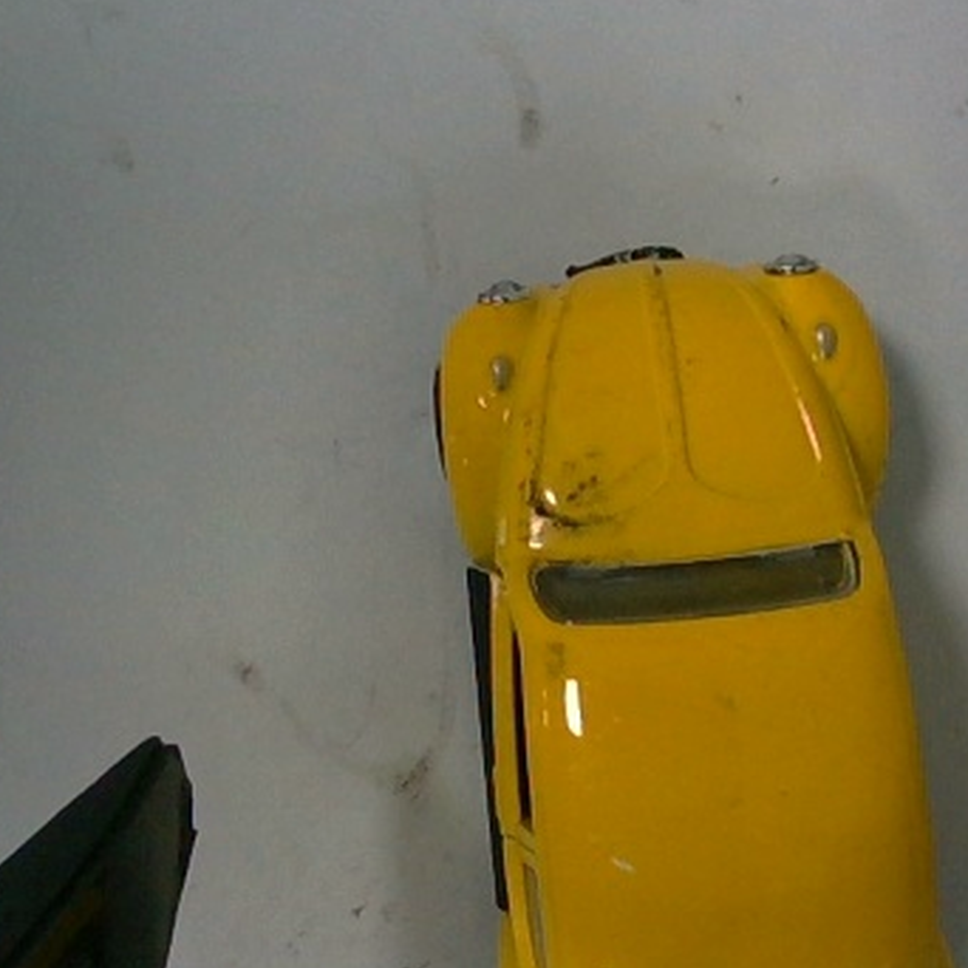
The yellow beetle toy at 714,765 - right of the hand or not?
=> yes
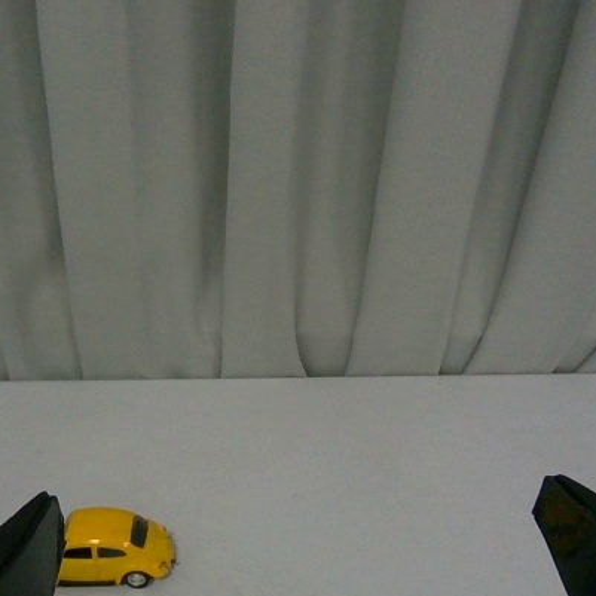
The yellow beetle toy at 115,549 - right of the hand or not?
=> no
